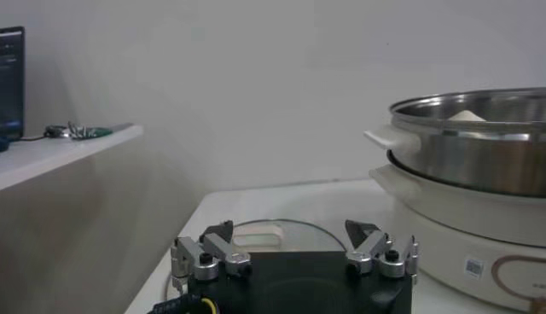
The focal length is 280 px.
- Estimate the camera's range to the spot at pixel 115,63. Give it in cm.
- roughly 68.6 cm
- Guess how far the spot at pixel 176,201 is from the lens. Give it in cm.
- roughly 78.6 cm
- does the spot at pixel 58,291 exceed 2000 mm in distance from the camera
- no
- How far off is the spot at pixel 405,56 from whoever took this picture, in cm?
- roughly 64.5 cm
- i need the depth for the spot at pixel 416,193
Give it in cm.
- roughly 35.2 cm
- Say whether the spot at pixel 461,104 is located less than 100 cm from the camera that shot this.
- yes
